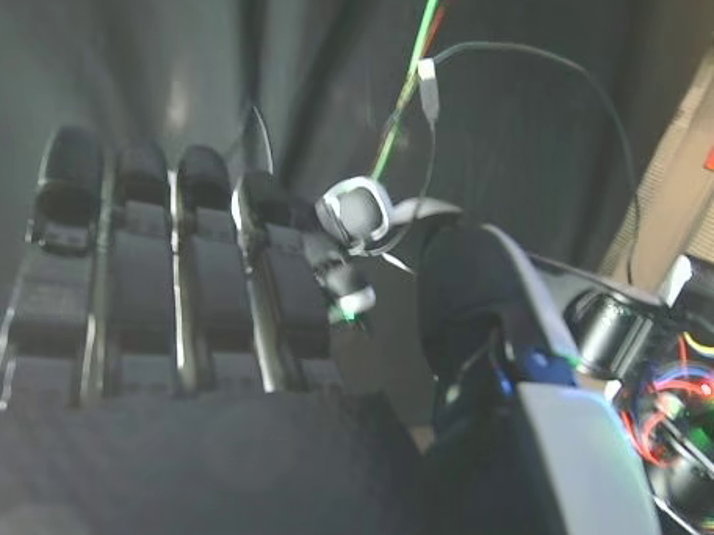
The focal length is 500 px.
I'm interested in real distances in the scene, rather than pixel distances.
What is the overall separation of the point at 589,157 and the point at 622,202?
20.2cm

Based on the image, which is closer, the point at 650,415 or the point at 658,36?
the point at 650,415

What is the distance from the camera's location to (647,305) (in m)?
0.494

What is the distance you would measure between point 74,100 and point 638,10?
104.2 centimetres

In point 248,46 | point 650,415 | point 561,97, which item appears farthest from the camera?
point 561,97

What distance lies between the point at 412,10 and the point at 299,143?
10.55 inches

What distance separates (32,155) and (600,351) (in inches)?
31.43

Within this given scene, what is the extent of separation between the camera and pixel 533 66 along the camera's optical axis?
0.978 meters

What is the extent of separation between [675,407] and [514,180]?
2.404 ft

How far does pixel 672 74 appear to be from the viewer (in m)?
1.182

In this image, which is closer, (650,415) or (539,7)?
(650,415)

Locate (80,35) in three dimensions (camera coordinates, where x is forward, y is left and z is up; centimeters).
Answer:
(68.6, 37.9, 32.1)

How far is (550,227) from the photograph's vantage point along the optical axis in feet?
3.894

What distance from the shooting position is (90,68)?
27.85 inches

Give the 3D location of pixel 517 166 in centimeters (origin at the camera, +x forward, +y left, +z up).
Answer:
(106.2, -32.1, 20.0)

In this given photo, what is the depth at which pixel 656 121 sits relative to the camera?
48.33 inches

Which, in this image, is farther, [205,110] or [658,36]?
[658,36]

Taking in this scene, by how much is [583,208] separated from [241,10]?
867 millimetres

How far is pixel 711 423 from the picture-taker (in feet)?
1.286

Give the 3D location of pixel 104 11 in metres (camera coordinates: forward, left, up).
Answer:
(0.683, 0.342, 0.348)

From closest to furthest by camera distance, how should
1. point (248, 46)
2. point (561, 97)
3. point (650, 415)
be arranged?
1. point (650, 415)
2. point (248, 46)
3. point (561, 97)

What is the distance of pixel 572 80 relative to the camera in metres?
1.036

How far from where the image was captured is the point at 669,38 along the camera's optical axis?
1.131m
